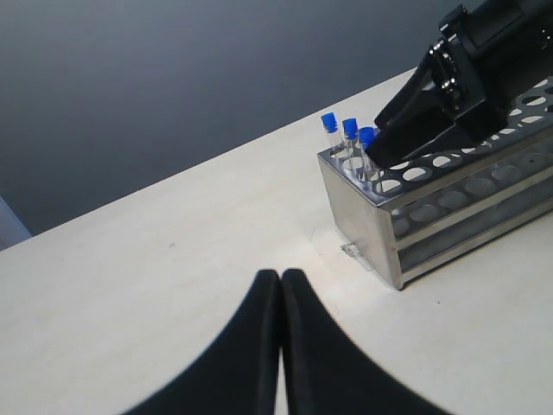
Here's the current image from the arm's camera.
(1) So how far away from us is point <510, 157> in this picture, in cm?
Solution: 32.7
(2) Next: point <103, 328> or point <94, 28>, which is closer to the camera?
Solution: point <103, 328>
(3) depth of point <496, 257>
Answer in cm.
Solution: 34.0
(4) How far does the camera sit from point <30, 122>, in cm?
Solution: 73.0
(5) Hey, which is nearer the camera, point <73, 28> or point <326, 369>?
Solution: point <326, 369>
